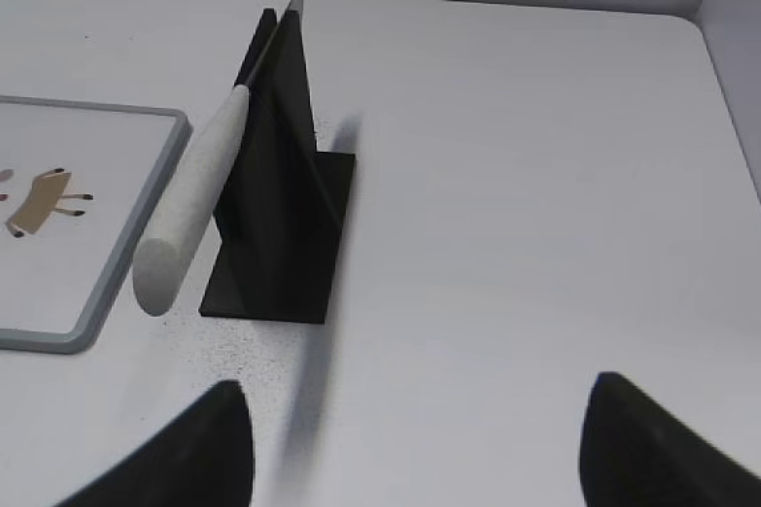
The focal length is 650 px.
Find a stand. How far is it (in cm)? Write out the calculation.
Location: (286, 200)
Edge pixels: (262, 319), (305, 64)
Size in the image = √((305 - 262)² + (319 - 64)²) = 259 px
Physical size ≈ 16.7 cm
Depth = focal length × physical size / size in the image = 650 × 16.7 / 259 = 41.9 cm
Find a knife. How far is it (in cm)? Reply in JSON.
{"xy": [188, 205], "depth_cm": 26.4}
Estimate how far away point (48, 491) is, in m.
0.337
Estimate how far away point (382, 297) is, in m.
0.416
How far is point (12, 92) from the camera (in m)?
0.522
